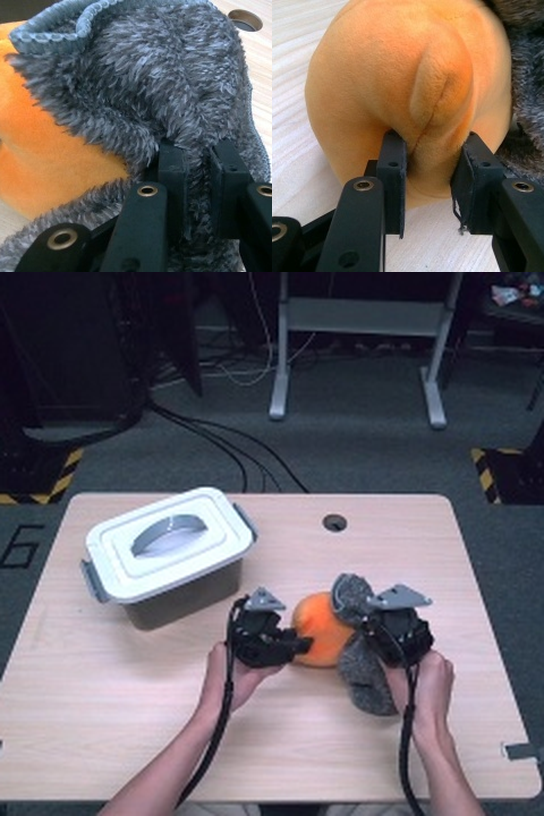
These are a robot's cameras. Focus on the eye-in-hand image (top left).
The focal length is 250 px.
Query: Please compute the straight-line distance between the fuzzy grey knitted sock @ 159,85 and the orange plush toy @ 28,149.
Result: 5.0 centimetres.
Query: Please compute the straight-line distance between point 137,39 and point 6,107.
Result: 5.0 centimetres.
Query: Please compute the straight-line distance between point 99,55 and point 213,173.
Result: 5.6 centimetres.
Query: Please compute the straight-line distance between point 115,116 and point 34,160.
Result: 3.3 centimetres.
